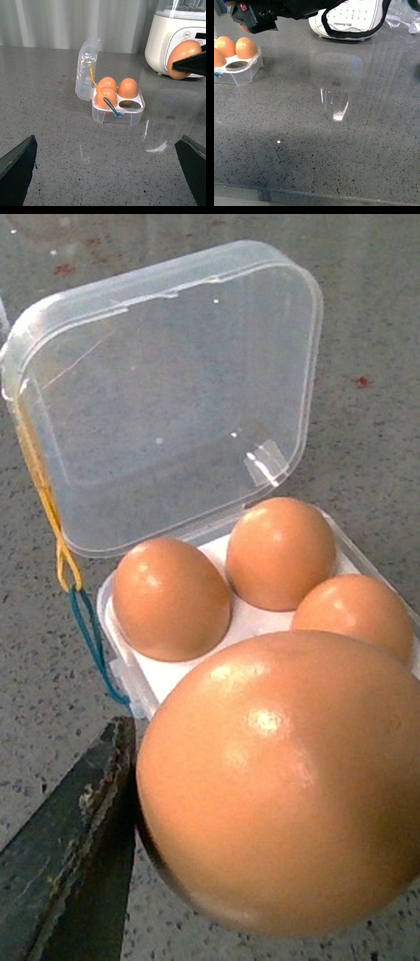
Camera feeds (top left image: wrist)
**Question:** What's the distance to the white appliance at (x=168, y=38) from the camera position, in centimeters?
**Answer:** approx. 47.5 cm

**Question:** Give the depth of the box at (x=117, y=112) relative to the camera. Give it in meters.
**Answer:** approx. 0.304 m

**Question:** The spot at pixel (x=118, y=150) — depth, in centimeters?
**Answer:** approx. 27.1 cm

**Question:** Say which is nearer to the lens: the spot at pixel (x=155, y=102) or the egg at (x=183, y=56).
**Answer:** the egg at (x=183, y=56)

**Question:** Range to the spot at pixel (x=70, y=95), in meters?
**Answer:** approx. 0.404 m

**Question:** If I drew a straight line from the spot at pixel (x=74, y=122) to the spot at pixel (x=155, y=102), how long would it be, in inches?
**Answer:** approx. 8.1 in

